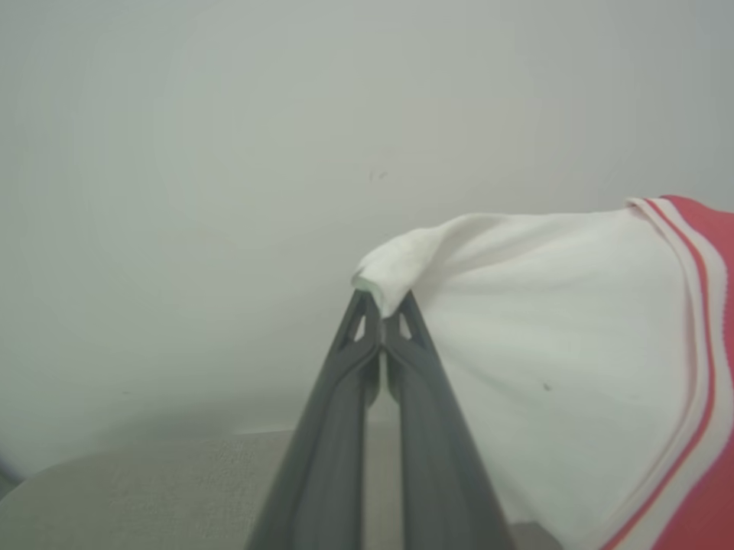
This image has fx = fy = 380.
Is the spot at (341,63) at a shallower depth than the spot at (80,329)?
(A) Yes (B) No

(A)

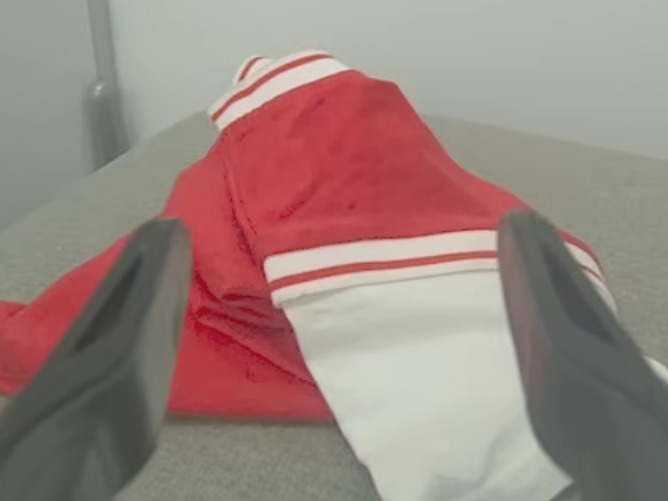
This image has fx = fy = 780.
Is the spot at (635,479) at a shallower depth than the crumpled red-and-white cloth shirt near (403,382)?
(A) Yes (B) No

(A)

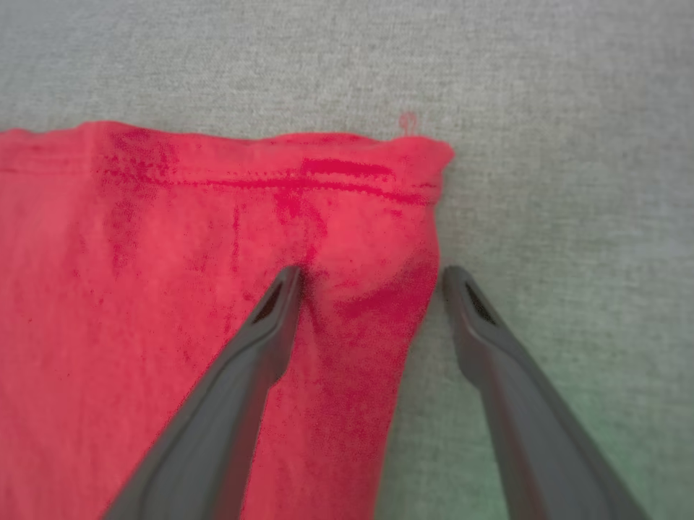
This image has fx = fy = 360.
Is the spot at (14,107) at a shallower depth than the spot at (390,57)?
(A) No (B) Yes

(A)

